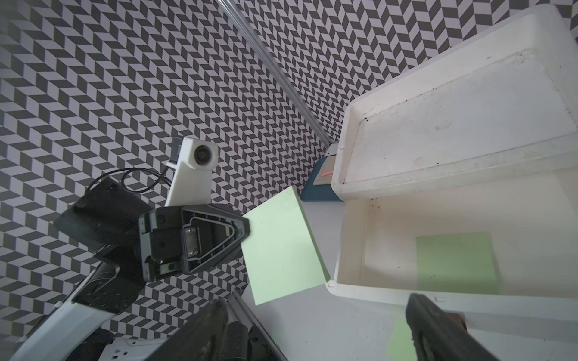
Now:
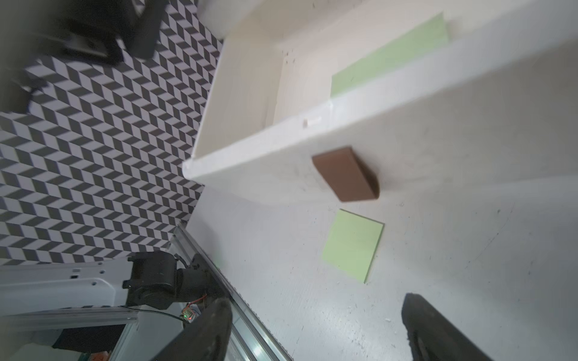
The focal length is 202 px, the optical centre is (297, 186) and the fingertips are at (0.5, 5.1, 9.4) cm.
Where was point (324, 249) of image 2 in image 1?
[388, 345]
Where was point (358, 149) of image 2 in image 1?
[465, 315]
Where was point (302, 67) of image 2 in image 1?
[388, 217]
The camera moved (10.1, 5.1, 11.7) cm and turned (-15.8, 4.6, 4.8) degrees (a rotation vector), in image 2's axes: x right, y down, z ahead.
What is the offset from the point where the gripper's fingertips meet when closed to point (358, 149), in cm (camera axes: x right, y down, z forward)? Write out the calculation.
In image 1: (465, 315)
Lens distortion: small, but non-square pixels can throw off triangulation
Depth by eye ≈ 7.9 cm
Right of the camera = (x - centre x) × depth / focal length = (358 - 297) × 7.9 / 202 = 2.4 cm
Down from the camera = (y - centre y) × depth / focal length = (149 - 186) × 7.9 / 202 = -1.4 cm
Offset = (right, down, depth) - fingertips = (2.4, -1.4, 7.9) - (0.5, 5.1, 9.4) = (1.9, -6.5, -1.5) cm
If I closed now, would that point be between the fingertips? no
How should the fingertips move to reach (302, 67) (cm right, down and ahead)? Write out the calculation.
In image 1: (388, 217)
Lens distortion: small, but non-square pixels can throw off triangulation
Depth by eye ≈ 20.4 cm
Right of the camera ≈ 0.6 cm
Down from the camera ≈ -11.2 cm
Offset = (right, down, depth) - fingertips = (0.6, -11.2, 20.4) - (0.5, 5.1, 9.4) = (0.1, -16.3, 11.0) cm
If I closed now, would that point be between the fingertips? no
